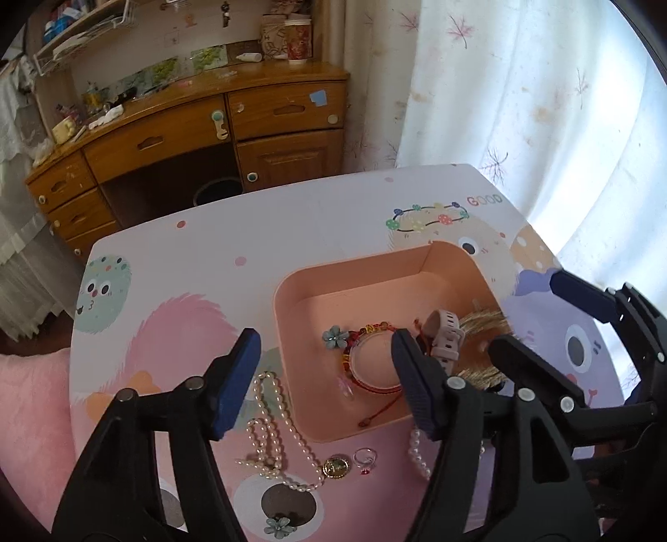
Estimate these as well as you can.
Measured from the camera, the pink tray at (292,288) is 21 cm away.
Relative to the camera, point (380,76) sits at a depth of 48 cm.
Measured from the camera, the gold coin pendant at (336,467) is 15 cm away.
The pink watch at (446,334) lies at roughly 16 cm from the camera.
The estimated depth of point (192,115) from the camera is 56 cm.
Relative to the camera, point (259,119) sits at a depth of 64 cm.
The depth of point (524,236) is 30 cm.
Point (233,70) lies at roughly 67 cm from the camera.
